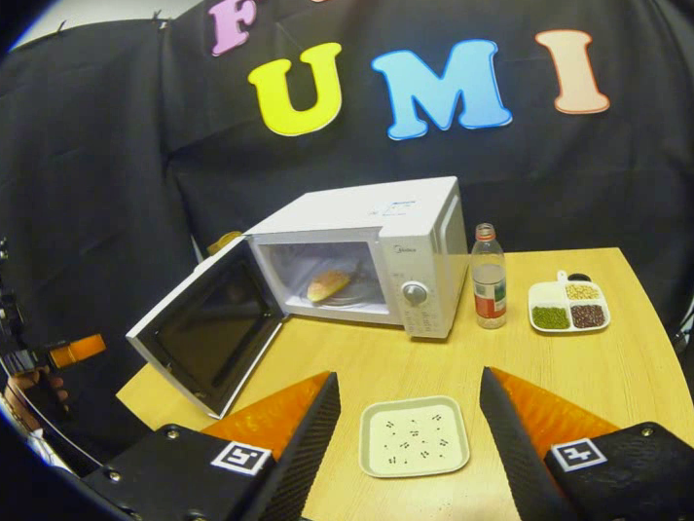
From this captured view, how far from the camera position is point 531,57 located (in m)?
0.507

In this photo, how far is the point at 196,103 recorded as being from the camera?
0.930m

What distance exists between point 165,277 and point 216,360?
0.775 m

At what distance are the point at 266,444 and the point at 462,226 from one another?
2.047ft

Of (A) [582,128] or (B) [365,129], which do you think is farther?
(B) [365,129]

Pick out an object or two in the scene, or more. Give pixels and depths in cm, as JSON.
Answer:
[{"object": "empty speckled plate", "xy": [414, 435], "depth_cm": 37.1}, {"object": "table", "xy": [610, 376], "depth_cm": 30.7}]

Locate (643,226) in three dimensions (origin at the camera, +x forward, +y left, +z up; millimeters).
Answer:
(534, -768, 96)

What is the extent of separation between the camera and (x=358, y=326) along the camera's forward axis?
0.642m

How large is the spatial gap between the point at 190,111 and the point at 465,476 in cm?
135.2

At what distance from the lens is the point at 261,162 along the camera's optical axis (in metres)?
0.955

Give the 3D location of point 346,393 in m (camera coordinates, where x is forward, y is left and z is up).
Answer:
(0.484, 0.011, -0.255)

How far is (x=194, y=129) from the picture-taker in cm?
96.4

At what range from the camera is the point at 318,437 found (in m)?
0.108

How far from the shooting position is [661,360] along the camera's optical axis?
0.267m

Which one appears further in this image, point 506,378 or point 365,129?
point 365,129

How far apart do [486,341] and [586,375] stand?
196 mm

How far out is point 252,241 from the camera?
2.122ft

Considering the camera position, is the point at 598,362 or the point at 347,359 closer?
the point at 598,362
